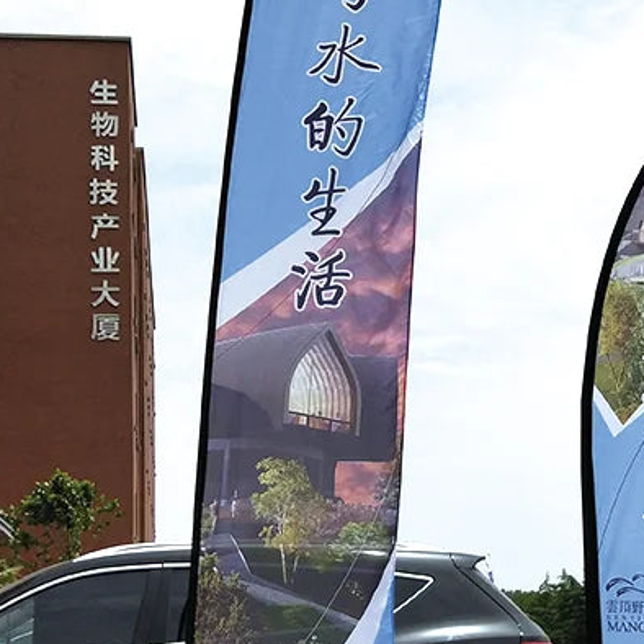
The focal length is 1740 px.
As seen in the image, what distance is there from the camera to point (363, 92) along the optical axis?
698cm

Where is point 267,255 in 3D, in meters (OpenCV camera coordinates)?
(-0.21, -0.26, 6.90)

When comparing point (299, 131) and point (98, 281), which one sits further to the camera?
point (98, 281)

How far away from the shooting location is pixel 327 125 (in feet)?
22.8

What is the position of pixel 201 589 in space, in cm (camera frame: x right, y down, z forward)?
(-47, 105, 687)

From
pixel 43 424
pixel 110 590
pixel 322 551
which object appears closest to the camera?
pixel 322 551

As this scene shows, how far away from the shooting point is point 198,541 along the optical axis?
266 inches

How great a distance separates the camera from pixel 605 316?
6033 mm

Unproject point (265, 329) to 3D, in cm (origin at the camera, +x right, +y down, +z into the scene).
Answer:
(-22, 3, 690)

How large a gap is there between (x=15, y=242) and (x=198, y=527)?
55050mm

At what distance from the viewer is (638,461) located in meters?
5.86

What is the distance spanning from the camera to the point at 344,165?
6939 millimetres

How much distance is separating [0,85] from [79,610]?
54980 mm

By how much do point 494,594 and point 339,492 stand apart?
125 inches

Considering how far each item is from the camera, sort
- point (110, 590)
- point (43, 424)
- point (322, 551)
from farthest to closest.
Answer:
1. point (43, 424)
2. point (110, 590)
3. point (322, 551)

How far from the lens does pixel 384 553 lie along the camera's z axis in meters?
6.94

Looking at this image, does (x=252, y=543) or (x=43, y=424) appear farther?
(x=43, y=424)

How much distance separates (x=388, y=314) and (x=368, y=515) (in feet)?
2.65

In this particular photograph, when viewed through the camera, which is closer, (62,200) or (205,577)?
(205,577)

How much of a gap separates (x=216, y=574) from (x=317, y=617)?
43 centimetres

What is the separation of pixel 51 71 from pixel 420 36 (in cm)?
5745

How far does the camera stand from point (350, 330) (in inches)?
273

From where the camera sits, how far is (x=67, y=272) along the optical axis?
60720 millimetres
